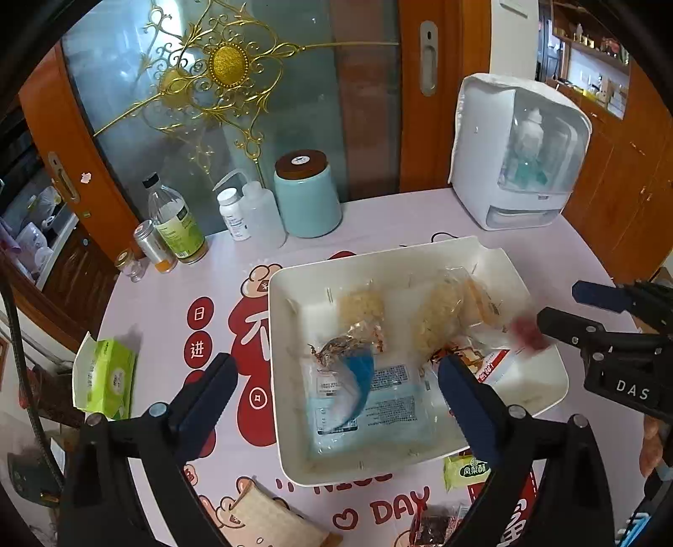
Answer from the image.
- the teal canister at (x=307, y=193) distance from lens: 39.1 cm
- depth at the white tray at (x=274, y=337): 27.0 cm
- nearest pick (the yellow-green candy packet at (x=467, y=471), the white cabinet appliance at (x=522, y=155)): the yellow-green candy packet
- pixel (x=179, y=248)/pixel (x=376, y=430) farther from lens: pixel (x=179, y=248)
- closer: the blue foil packet at (x=356, y=377) or pixel (x=230, y=84): the blue foil packet at (x=356, y=377)
- viewer distance to pixel (x=205, y=415): 7.5 cm
- 3D dist the white tray at (x=274, y=337) to the white cabinet appliance at (x=522, y=155): 48.1 cm
